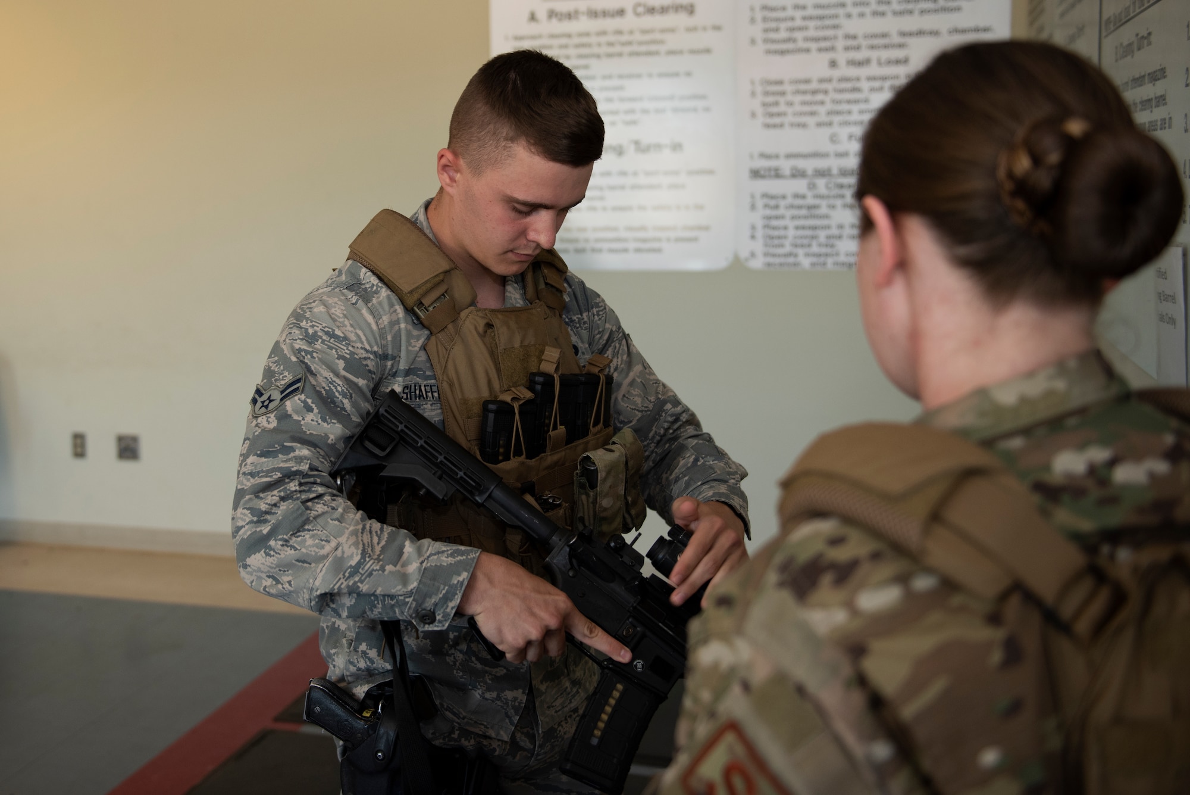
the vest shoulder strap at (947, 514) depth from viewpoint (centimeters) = 84.3
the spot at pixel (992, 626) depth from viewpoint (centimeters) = 83.2
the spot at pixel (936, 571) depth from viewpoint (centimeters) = 84.1
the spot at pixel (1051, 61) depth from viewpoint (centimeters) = 89.3
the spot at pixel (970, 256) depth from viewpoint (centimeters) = 89.9
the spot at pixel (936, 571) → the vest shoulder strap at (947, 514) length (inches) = 1.5
